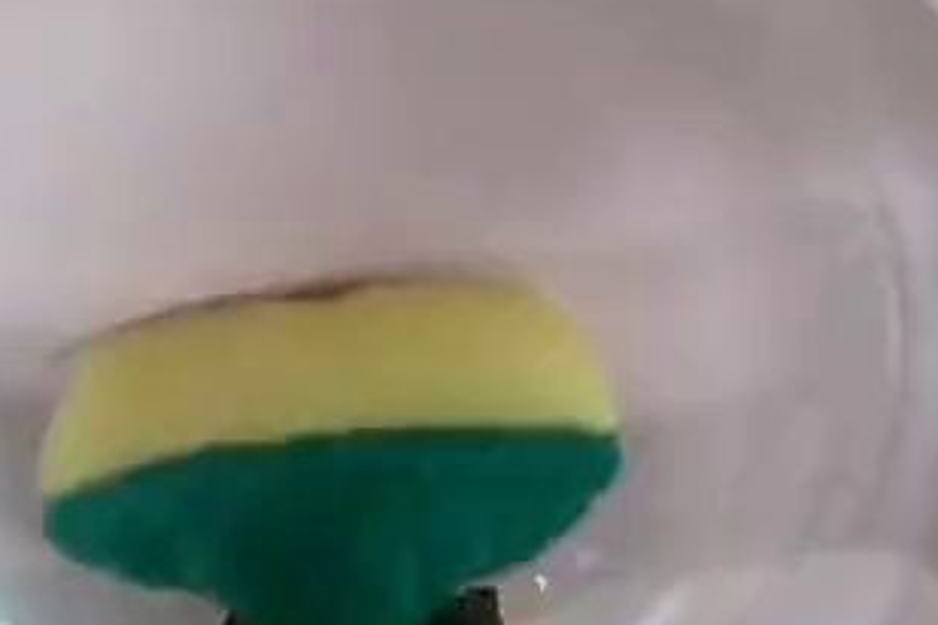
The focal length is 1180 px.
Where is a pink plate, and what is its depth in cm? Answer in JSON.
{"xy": [733, 150], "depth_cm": 13.9}
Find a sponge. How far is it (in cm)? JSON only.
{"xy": [332, 453], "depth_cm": 13.8}
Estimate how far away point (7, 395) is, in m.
0.15
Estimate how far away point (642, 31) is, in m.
0.13
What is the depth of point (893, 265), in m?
0.14
